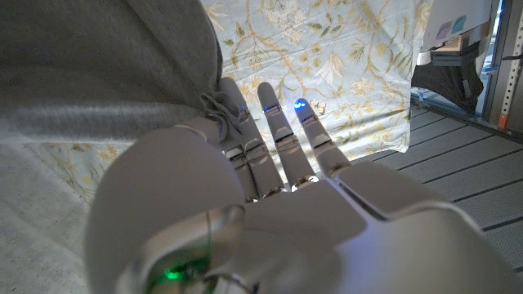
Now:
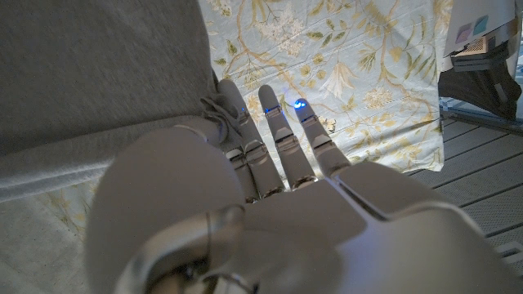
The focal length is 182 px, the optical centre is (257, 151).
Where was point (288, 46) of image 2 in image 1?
[291, 34]
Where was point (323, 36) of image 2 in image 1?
[322, 27]
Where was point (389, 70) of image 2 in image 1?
[374, 64]
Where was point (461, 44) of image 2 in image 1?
[440, 40]
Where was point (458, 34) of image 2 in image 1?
[438, 31]
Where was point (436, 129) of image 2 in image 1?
[406, 117]
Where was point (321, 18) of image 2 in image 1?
[321, 11]
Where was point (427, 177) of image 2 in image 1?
[397, 159]
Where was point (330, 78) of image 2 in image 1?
[324, 67]
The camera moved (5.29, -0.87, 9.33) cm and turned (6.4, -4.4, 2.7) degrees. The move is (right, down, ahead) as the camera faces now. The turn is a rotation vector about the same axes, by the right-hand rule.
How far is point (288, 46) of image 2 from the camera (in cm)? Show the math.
In image 1: (291, 34)
Lens distortion: small, but non-square pixels can throw off triangulation
Depth ≈ 56.5 cm
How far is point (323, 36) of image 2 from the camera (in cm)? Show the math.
In image 1: (322, 27)
Lens distortion: small, but non-square pixels can throw off triangulation
Depth ≈ 55.4 cm
